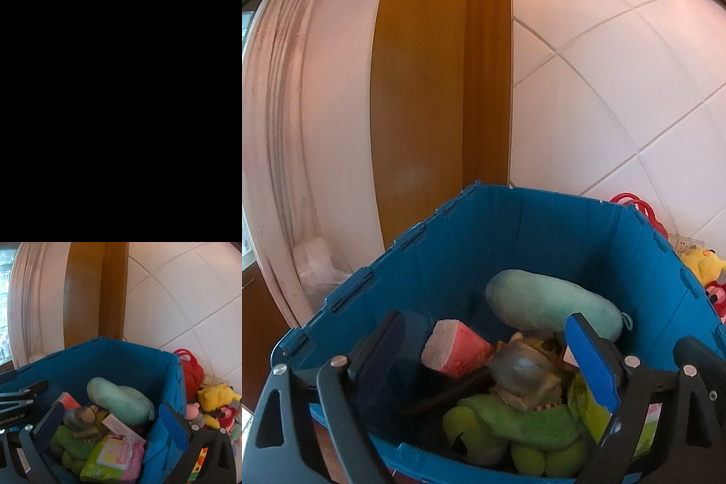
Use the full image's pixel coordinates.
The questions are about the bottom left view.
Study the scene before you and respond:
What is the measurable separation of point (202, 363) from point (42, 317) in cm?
152.5

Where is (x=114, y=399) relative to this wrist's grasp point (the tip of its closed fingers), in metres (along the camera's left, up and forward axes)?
(0.009, -0.056, 0.179)

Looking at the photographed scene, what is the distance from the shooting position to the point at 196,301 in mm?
502

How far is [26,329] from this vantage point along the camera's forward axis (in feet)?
2.703

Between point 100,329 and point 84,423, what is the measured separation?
0.517 metres

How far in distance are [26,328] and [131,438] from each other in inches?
49.25

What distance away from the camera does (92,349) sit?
50.7 centimetres

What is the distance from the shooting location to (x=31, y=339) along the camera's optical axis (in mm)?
952

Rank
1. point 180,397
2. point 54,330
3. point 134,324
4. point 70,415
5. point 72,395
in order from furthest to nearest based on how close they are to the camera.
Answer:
1. point 54,330
2. point 134,324
3. point 72,395
4. point 70,415
5. point 180,397

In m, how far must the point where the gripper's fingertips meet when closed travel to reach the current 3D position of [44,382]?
0.101

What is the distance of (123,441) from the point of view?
228 millimetres

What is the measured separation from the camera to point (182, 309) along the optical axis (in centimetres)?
55.7

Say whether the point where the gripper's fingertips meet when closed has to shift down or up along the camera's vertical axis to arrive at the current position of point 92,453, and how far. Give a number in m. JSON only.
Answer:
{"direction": "down", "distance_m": 0.144}

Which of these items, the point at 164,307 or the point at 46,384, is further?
the point at 164,307

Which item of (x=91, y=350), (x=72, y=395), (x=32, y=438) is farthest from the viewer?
(x=91, y=350)

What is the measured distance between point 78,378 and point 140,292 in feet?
1.975

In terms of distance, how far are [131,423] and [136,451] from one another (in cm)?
11.2

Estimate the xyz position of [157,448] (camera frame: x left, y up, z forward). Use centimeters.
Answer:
(-6.6, -14.5, 15.0)

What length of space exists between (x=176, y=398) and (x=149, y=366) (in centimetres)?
34.6

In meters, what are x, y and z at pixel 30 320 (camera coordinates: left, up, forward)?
(0.932, 0.471, 0.870)

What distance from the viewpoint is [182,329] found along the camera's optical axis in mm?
601

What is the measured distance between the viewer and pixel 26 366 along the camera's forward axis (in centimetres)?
24.5

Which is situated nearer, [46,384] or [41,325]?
[46,384]

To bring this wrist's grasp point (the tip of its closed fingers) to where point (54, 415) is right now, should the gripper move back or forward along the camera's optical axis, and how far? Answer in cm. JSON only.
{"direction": "back", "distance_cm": 4.8}

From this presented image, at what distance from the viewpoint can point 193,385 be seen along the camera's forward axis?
0.532 m

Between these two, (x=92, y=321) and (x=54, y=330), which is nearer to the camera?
(x=92, y=321)

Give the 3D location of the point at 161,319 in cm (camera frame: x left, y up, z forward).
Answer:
(-24.6, 26.2, 62.8)
